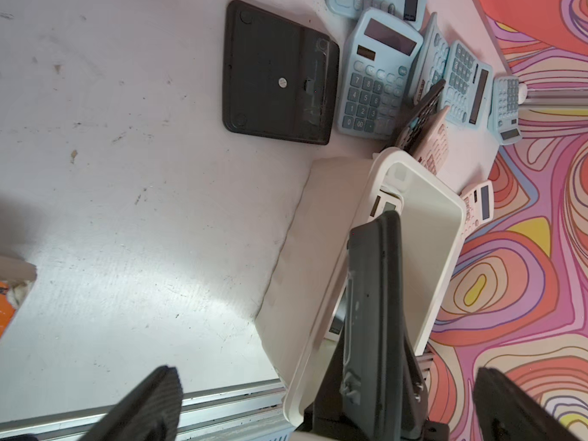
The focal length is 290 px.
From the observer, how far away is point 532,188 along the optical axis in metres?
0.66

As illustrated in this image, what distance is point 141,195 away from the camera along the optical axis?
0.31m

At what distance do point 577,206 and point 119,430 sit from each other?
87.6 cm

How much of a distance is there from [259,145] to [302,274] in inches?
5.99

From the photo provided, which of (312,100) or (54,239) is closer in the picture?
(54,239)

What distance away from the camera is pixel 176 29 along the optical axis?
287 millimetres

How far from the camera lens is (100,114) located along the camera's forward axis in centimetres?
27.8

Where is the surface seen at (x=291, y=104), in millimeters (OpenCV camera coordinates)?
(0, -124, 334)

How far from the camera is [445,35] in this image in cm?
47.2

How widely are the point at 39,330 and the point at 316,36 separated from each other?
14.86 inches

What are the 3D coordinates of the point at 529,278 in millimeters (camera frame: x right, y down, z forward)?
(588, 136, 629)

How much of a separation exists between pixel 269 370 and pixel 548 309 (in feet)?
2.12

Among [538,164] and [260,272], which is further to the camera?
[538,164]

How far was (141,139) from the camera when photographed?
297mm

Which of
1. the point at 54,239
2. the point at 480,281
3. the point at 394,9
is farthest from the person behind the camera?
the point at 480,281

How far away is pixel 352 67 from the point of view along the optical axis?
14.42 inches

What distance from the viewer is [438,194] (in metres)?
0.35

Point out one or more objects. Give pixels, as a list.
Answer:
- held calculator (374, 303)
